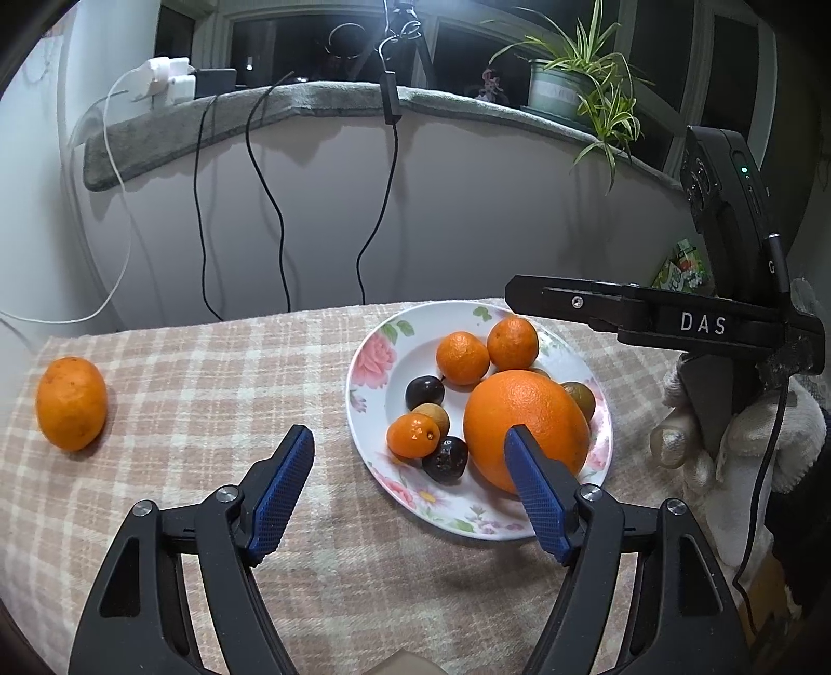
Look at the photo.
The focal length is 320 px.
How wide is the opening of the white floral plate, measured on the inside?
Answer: 17 centimeters
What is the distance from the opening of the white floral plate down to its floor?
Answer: 3 centimeters
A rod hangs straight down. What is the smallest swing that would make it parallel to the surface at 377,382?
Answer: 53°
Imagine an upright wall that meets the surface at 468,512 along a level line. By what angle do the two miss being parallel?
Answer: 57°
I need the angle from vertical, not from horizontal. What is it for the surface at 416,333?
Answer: 58°
